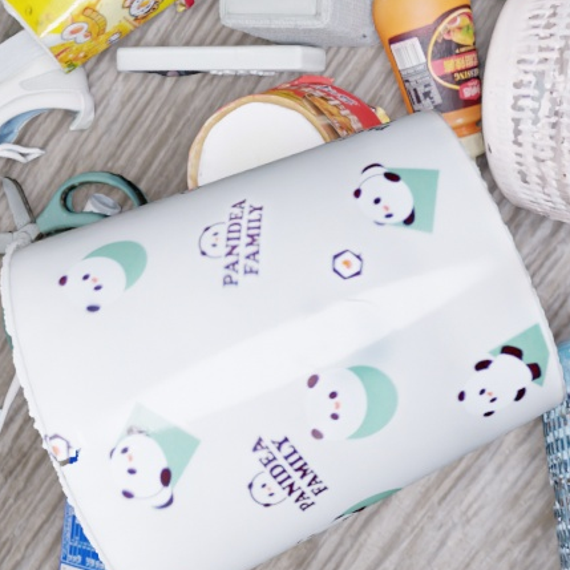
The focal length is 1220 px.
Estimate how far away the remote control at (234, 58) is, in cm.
88.6
